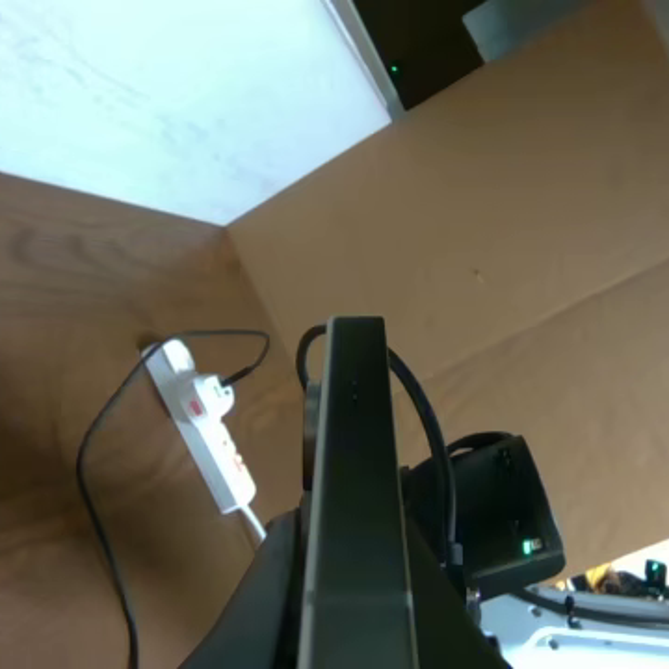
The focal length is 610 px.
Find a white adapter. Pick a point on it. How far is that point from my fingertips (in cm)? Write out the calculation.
Where the fingertips would meet: pixel (357, 548), depth ≈ 9.5 cm
White adapter: pixel (199, 400), depth ≈ 65.2 cm
Ahead = object depth - fingertip depth = 65.2 - 9.5 = 55.7 cm
Right of the fingertips ≈ -17.6 cm
Down from the fingertips ≈ 3.7 cm
Distance = √(ahead² + right² + down²) = √(55.7² + (-17.6)² + 3.7²) = 58.5 cm
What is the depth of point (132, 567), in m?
0.51
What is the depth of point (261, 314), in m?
1.06
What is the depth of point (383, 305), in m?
1.03
